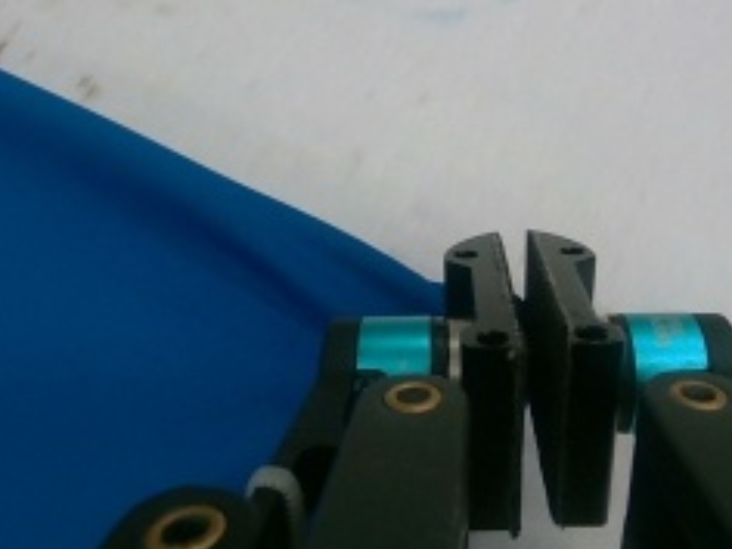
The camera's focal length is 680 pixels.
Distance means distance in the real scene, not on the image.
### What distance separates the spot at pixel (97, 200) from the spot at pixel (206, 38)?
Estimated: 5.4 centimeters.

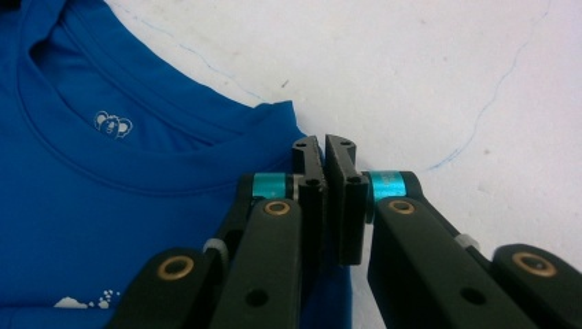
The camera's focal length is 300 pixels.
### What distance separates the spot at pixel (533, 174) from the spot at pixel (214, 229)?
Estimated: 12.2 centimeters.

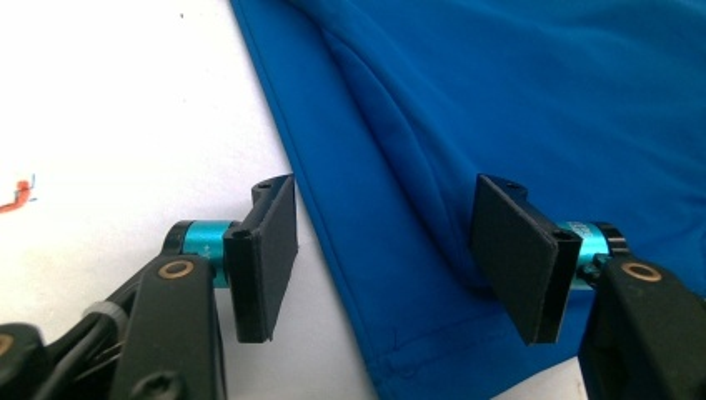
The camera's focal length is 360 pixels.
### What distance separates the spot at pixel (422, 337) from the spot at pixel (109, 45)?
Estimated: 15.3 centimeters.

